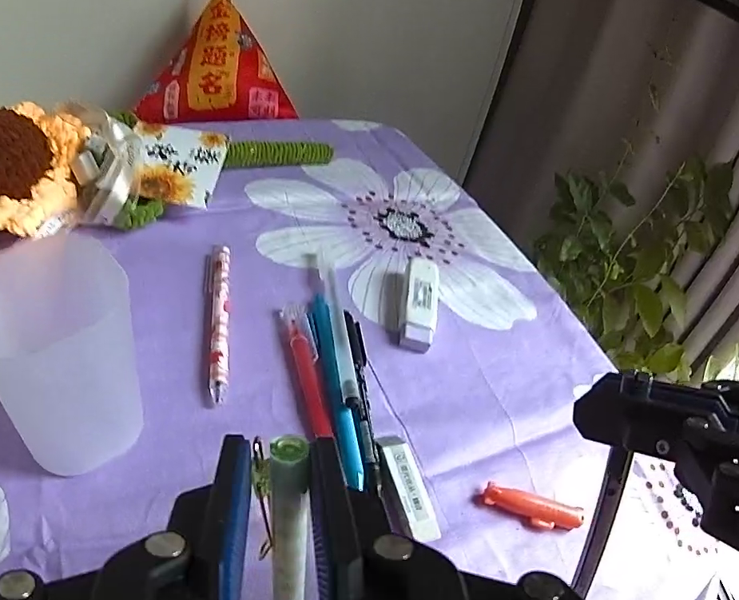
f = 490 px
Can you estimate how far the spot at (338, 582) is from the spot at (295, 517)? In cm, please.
around 5.1 cm
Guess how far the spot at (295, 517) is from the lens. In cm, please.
around 11.6 cm
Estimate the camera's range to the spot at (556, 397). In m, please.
around 0.321 m
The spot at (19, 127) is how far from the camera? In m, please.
around 0.294 m
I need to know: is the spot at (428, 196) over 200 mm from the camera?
yes
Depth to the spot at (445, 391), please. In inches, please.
around 11.8 in
